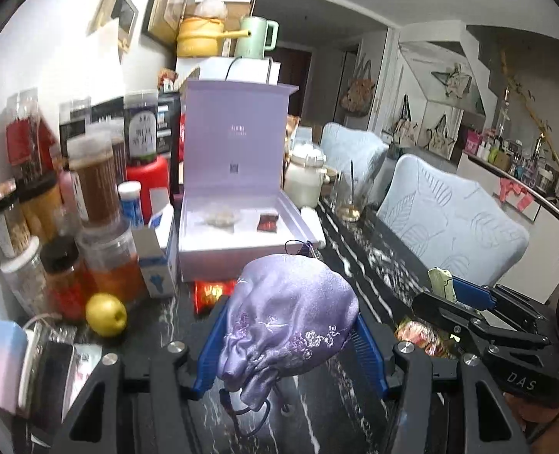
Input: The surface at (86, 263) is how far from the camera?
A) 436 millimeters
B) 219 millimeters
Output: B)
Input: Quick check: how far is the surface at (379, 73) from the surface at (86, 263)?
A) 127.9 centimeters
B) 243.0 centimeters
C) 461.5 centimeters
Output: B)
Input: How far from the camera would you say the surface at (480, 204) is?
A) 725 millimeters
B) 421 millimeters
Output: B)
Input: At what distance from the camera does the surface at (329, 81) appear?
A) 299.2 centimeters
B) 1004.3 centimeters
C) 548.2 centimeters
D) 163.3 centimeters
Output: A)
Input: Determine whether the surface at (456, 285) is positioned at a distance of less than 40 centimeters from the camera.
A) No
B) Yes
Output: B)
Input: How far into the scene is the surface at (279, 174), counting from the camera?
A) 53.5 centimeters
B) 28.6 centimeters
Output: A)
